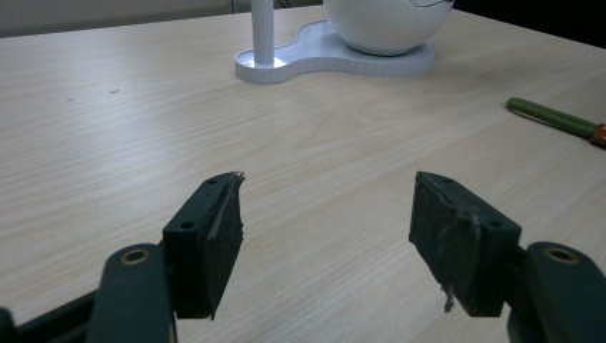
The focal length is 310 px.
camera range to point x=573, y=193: 19.9 centimeters
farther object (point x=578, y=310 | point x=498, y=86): point x=498, y=86
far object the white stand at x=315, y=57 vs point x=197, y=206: the white stand at x=315, y=57
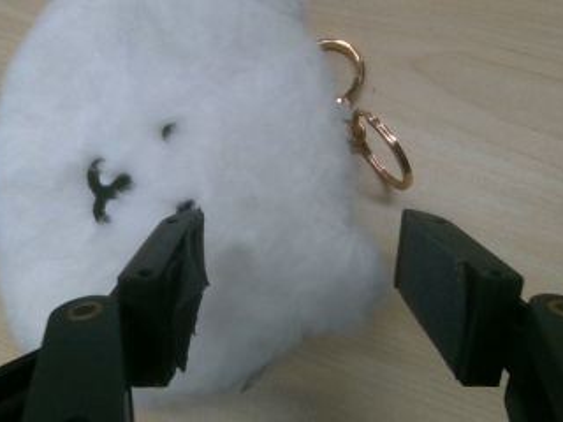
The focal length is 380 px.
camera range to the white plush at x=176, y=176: 13.4 centimeters
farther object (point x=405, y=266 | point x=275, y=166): point x=275, y=166
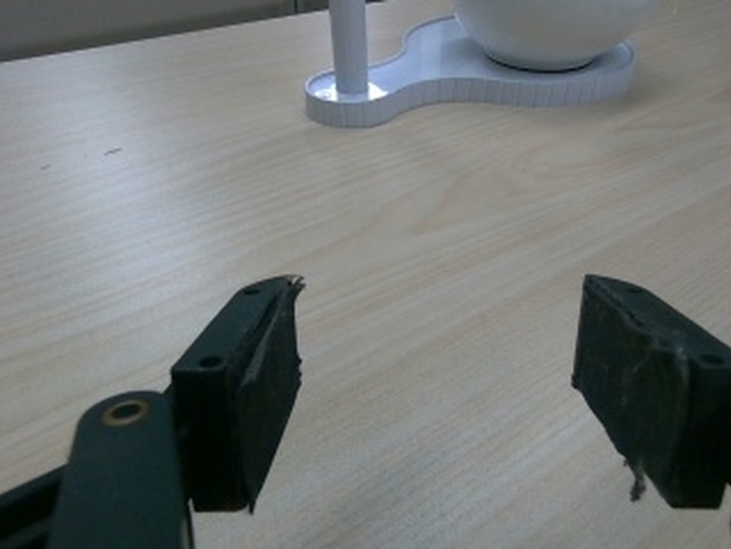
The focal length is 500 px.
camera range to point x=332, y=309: 17.7 centimeters
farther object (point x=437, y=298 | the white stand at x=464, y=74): the white stand at x=464, y=74
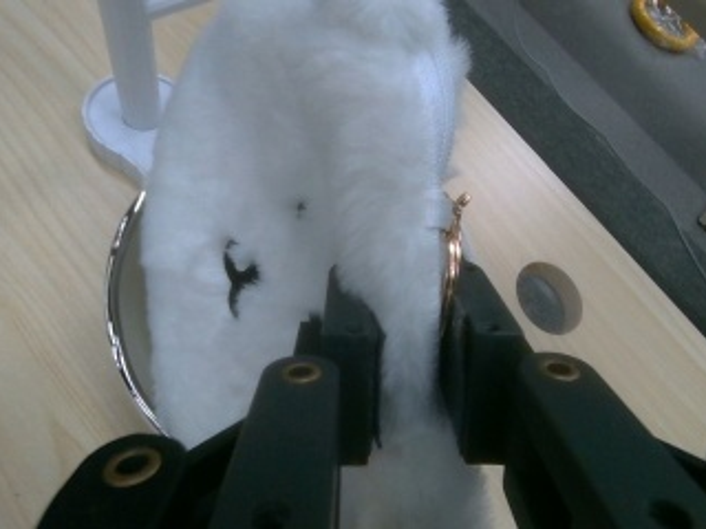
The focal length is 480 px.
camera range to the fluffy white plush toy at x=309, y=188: 11.3 centimeters
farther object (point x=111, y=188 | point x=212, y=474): point x=111, y=188
